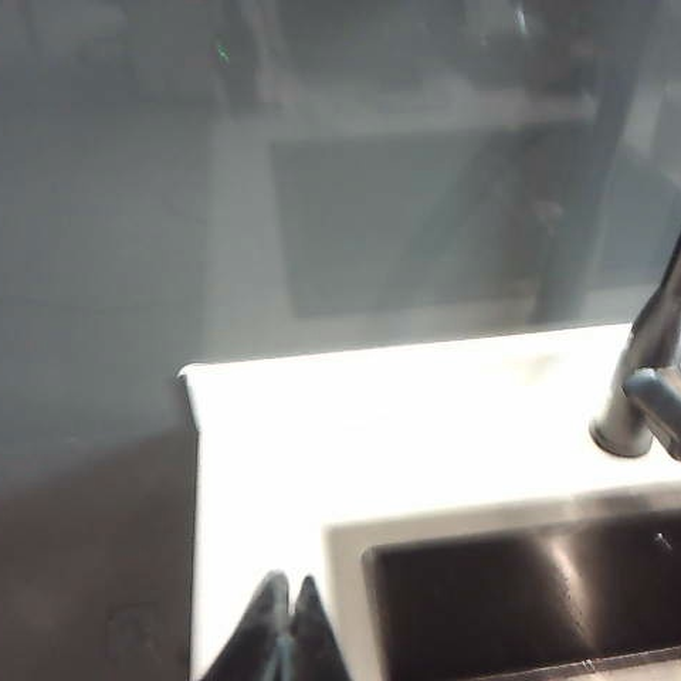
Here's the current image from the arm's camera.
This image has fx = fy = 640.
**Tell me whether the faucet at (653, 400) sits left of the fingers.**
No

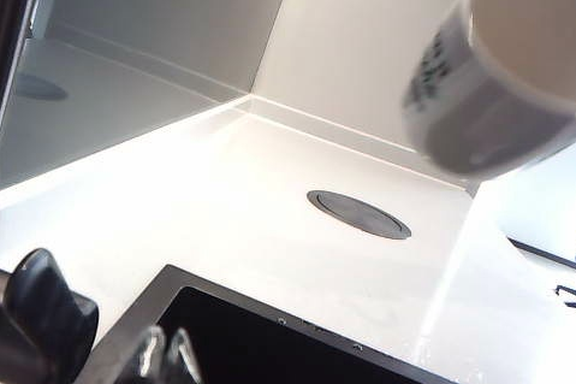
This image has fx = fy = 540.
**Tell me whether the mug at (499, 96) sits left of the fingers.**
No

